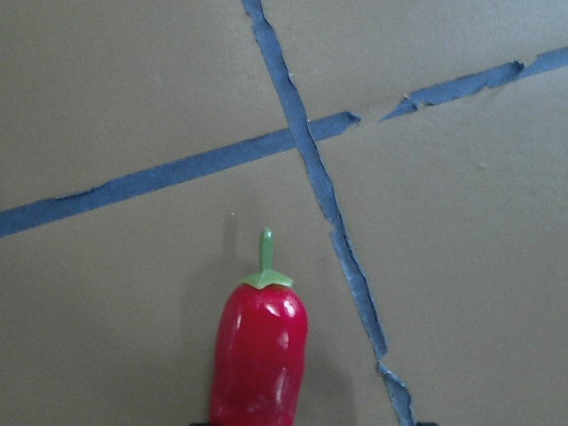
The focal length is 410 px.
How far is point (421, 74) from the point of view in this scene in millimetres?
206

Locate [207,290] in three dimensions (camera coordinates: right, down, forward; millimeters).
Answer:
(-32, 31, 172)

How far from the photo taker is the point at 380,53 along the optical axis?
20.4 centimetres

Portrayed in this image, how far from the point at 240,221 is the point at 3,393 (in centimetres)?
11.1

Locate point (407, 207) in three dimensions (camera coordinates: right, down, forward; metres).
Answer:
(0.058, -0.004, 0.193)

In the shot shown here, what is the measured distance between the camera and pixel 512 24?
0.720ft

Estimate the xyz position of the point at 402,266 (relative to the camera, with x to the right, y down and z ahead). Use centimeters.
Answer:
(5.4, 2.3, 18.8)

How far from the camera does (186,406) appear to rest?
0.164 meters

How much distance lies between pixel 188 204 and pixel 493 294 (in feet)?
0.478

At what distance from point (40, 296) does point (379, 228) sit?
144mm

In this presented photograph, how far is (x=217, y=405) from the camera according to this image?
0.145m

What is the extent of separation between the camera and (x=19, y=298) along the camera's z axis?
161 mm

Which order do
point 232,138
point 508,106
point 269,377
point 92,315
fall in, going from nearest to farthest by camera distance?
1. point 269,377
2. point 92,315
3. point 232,138
4. point 508,106

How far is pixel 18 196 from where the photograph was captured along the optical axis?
16.7 cm

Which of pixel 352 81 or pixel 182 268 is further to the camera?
pixel 352 81

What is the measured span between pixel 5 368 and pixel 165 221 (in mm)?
81

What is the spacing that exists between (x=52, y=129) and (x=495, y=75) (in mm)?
213

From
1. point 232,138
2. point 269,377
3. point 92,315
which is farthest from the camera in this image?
point 232,138

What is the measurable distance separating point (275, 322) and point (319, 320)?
0.129 ft

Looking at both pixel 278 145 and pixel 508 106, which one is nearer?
pixel 278 145

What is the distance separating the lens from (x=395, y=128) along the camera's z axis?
19.8 cm

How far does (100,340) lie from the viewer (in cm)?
16.3
